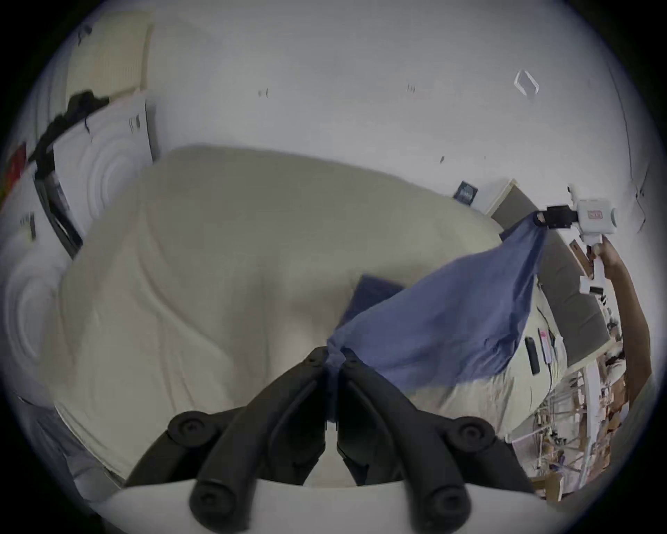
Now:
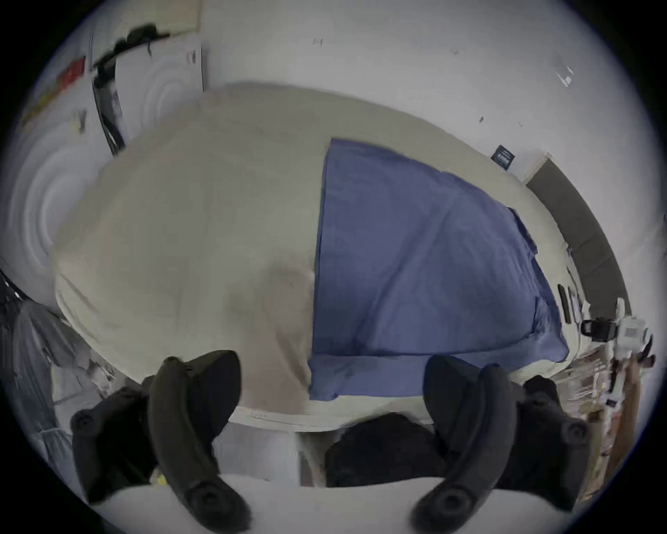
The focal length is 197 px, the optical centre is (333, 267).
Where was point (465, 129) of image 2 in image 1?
[425, 173]
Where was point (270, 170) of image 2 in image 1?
[207, 332]
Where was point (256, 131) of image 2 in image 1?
[189, 256]
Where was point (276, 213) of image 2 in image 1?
[222, 392]
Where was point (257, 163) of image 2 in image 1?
[194, 320]
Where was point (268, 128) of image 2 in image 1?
[201, 249]
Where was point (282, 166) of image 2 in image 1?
[218, 324]
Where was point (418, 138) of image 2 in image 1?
[372, 213]
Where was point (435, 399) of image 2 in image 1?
on the gripper
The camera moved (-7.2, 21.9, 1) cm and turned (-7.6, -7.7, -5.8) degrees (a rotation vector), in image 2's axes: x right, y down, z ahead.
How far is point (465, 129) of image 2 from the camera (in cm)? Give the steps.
In image 1: (425, 173)
Lens distortion: too large to triangulate
Depth: about 79.7 cm
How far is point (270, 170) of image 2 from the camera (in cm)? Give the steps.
In image 1: (207, 332)
Lens distortion: too large to triangulate
Depth: about 30.5 cm
